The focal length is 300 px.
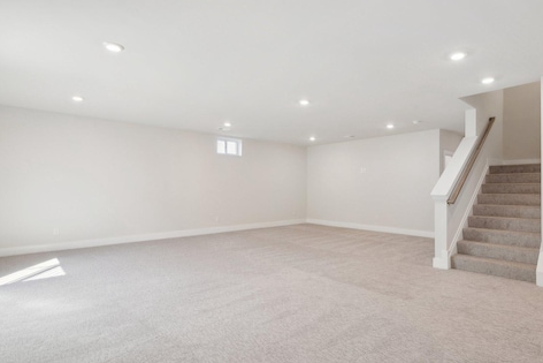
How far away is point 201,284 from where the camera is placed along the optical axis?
12.7 feet

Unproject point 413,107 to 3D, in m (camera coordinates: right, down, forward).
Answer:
(2.55, -1.31, 5.22)

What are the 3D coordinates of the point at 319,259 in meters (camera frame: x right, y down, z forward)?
(0.83, 1.33, 5.01)

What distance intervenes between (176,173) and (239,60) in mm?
4673

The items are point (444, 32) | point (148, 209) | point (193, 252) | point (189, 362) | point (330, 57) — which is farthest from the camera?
point (148, 209)

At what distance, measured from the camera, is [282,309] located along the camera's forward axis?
9.82 ft

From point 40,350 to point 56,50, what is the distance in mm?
2820

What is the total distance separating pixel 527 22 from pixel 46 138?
7309 mm

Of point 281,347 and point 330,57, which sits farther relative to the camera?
point 330,57

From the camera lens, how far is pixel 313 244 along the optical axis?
20.8 feet

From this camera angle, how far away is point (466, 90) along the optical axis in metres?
4.23

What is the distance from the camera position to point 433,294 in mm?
3278

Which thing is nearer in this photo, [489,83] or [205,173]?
[489,83]

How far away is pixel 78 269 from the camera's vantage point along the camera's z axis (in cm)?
468

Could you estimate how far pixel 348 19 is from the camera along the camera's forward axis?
2532mm

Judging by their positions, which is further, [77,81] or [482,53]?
[77,81]

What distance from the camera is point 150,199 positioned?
280 inches

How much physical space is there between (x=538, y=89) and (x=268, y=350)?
8.12 metres

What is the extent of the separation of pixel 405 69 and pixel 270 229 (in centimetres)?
599

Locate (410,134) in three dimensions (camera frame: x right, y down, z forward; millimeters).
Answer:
(3609, -1211, 7569)

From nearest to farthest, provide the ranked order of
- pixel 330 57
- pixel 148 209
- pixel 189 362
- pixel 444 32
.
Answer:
pixel 189 362 → pixel 444 32 → pixel 330 57 → pixel 148 209

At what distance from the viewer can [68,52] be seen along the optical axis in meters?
3.35

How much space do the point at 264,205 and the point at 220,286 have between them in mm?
5508
